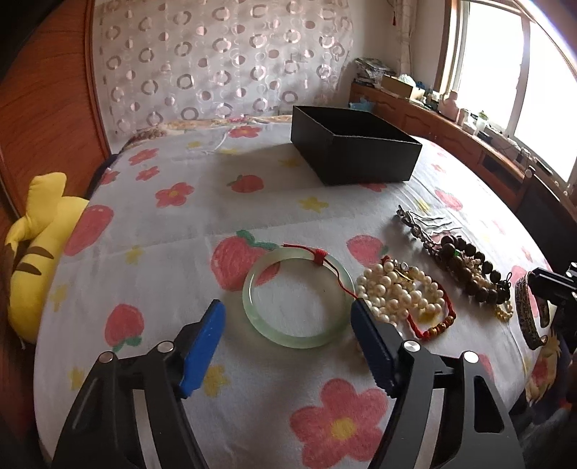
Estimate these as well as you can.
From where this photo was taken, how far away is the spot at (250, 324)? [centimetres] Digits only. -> 12.4
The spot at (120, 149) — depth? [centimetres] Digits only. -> 151.4
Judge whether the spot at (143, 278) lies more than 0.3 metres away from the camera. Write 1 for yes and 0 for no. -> 0
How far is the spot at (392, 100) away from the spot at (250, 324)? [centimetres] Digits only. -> 197.9
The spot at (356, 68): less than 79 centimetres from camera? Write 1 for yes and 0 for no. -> 0
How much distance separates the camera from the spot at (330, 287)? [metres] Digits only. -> 0.144
